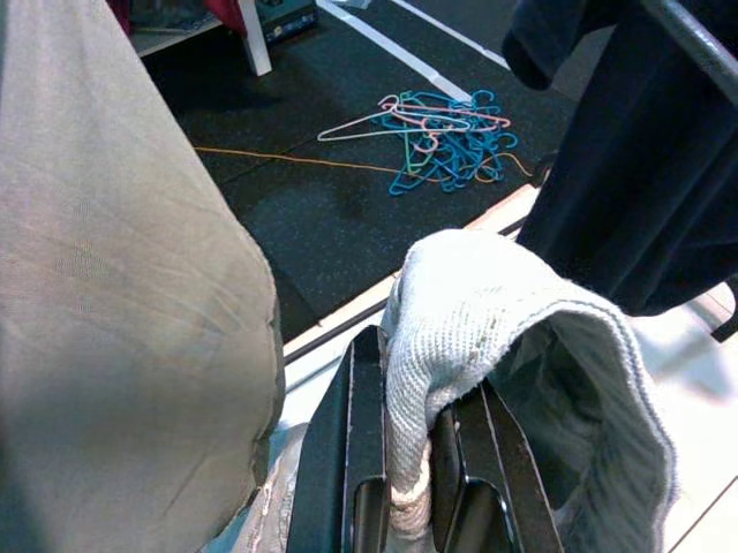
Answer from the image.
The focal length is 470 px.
Which is nearer to us in this shot, the surface at [411, 182] or the surface at [413, 346]?
=> surface at [413, 346]
I'm wondering how far the surface at [445, 174] is from the surface at [399, 336]. I need it in millimeters.
=> 1112
Camera-to-surface at [442, 134] range, in millimeters?
=> 1220
Which object lies further away from the lens, the surface at [445, 174] or the surface at [301, 290]?
=> surface at [445, 174]
How far from the surface at [413, 346] is the surface at [480, 469], in millimeters?
=> 20
